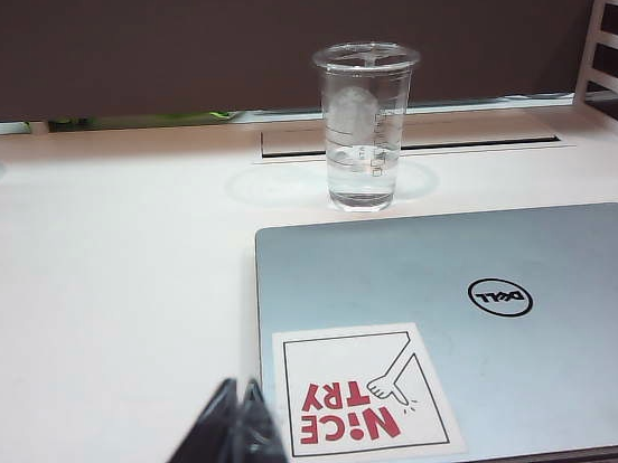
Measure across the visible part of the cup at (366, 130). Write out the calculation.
Real span ≈ 15.8 cm
Edges: (366, 43), (366, 210)
Apparent span = 210 − 43 = 167 px
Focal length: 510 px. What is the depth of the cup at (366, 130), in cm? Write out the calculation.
Depth = focal length × real span / apparent span = 510 × 15.8 / 167 = 48.3 cm
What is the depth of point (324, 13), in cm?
66.7
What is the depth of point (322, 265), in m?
0.379
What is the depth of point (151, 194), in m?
0.540
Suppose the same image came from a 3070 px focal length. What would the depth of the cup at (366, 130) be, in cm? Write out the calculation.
Depth = focal length × real span / apparent span = 3070 × 15.8 / 167 = 290.5 cm
